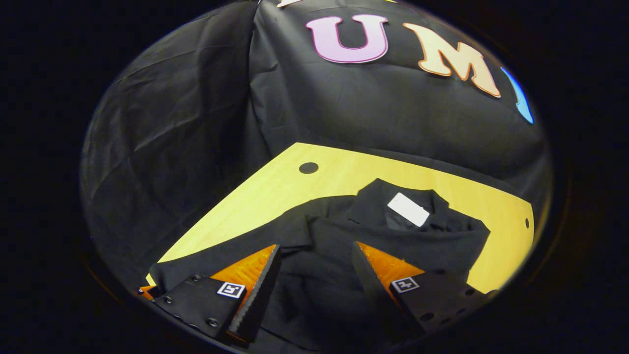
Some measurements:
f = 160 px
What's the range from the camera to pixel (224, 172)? About 75.0 centimetres
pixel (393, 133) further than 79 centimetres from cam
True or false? False
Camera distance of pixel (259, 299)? About 7.1 centimetres
